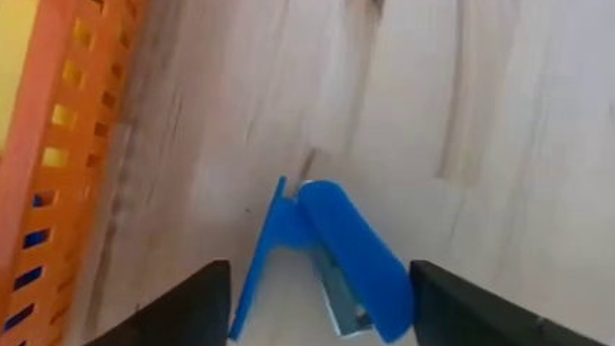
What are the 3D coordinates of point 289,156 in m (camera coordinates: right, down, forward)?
(-0.005, -0.004, 0.116)

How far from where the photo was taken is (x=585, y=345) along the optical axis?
67mm

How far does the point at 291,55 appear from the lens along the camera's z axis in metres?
0.117

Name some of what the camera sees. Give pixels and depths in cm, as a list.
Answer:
- orange bin [72,152]: 8.4 cm
- small blue stapler remover [319,259]: 11.2 cm

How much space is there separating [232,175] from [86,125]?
0.123 feet

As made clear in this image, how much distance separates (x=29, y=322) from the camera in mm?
80

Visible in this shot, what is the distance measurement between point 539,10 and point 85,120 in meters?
0.110

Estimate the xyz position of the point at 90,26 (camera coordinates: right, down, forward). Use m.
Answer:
(-0.037, -0.025, 0.079)

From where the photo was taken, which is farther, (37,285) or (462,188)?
(462,188)

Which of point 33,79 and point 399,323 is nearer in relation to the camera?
point 33,79

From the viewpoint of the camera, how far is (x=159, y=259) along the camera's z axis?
0.114m

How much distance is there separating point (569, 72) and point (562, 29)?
0.011 meters

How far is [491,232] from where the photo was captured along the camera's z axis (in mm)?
118

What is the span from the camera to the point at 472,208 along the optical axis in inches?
4.63

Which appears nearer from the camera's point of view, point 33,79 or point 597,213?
point 33,79

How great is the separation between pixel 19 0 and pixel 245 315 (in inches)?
3.30

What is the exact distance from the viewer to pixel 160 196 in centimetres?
11.4

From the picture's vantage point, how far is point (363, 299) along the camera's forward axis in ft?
0.324
